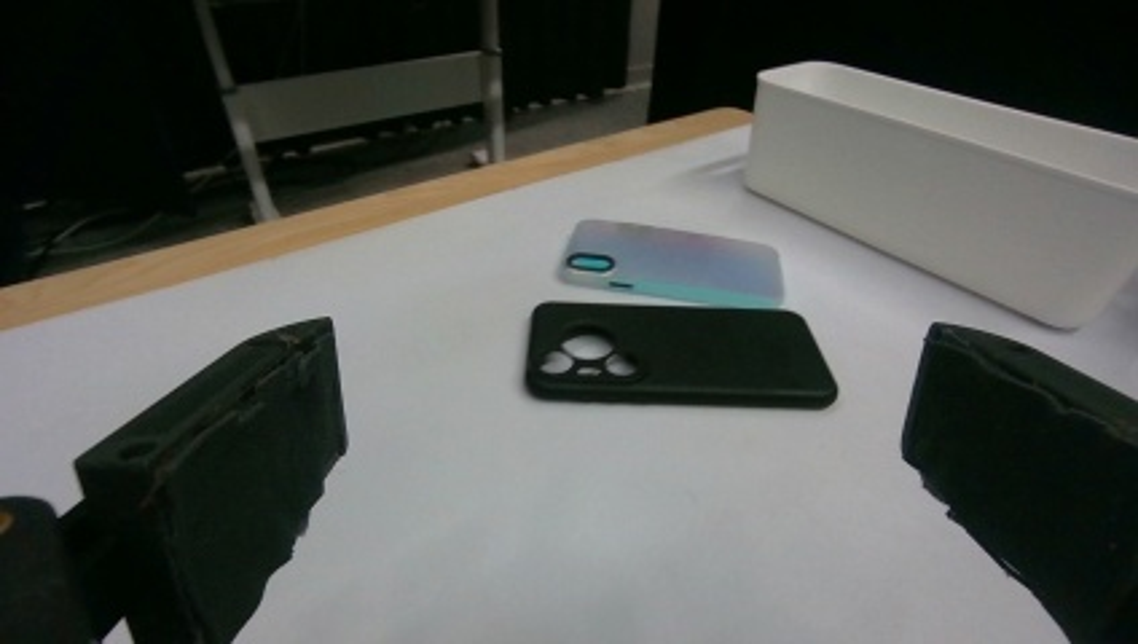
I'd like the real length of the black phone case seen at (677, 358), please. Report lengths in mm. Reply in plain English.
The overall length of the black phone case seen at (677, 358) works out to 161mm.
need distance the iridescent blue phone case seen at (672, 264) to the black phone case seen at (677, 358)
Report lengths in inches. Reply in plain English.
As the crow flies, the iridescent blue phone case seen at (672, 264) to the black phone case seen at (677, 358) is 3.8in.
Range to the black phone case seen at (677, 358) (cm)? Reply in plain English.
The z-distance from the camera to the black phone case seen at (677, 358) is 31.4cm.
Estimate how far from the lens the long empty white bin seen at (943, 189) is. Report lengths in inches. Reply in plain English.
From the lens, the long empty white bin seen at (943, 189) is about 14.8in away.
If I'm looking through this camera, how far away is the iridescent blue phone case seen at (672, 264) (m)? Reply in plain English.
The iridescent blue phone case seen at (672, 264) appears at a camera distance of 0.389m.
